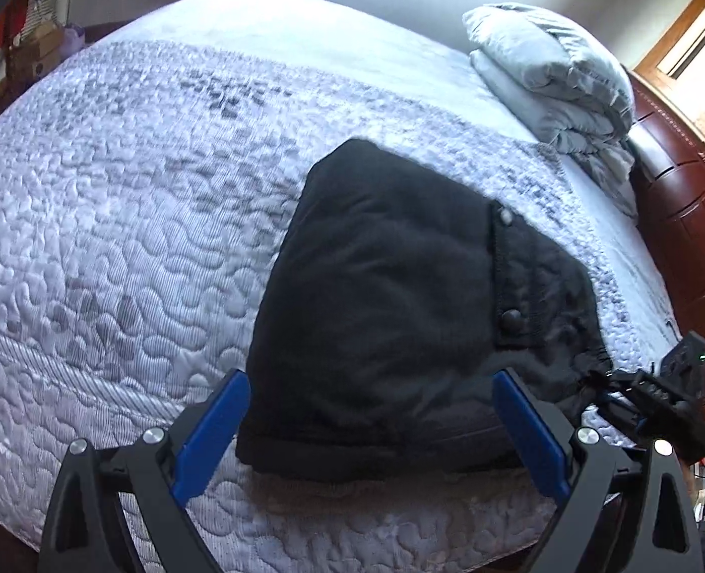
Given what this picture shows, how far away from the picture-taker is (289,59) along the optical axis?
54.0 centimetres

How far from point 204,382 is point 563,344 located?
299mm

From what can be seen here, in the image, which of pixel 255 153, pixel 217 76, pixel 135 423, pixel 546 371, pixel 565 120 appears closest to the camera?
pixel 135 423

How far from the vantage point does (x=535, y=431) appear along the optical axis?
0.255 feet

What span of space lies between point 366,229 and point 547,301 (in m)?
0.17

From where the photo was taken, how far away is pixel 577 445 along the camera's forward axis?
2.40 inches

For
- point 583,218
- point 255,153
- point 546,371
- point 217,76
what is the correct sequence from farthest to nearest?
point 583,218 → point 217,76 → point 255,153 → point 546,371

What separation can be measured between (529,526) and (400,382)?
25.8 centimetres

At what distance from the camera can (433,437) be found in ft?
0.53

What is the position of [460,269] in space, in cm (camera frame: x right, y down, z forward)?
(7.7, -1.2, 21.2)

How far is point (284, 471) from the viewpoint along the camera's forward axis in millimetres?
153

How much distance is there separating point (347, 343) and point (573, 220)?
69.2 centimetres

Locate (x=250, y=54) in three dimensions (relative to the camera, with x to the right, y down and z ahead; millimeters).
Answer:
(-228, -495, 498)

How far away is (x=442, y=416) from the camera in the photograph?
166 millimetres

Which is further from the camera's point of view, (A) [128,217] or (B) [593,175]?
(B) [593,175]

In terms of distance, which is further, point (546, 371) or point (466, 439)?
point (546, 371)

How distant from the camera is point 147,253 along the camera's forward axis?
21.4cm

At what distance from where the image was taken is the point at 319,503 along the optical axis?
0.18 meters

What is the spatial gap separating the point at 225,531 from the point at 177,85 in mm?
557

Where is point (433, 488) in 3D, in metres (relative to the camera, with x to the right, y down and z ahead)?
(0.065, 0.169, 0.212)

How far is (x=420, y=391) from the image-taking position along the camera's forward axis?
0.553 feet

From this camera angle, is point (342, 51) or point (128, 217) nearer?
point (128, 217)

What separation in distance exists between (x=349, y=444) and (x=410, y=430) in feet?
0.12
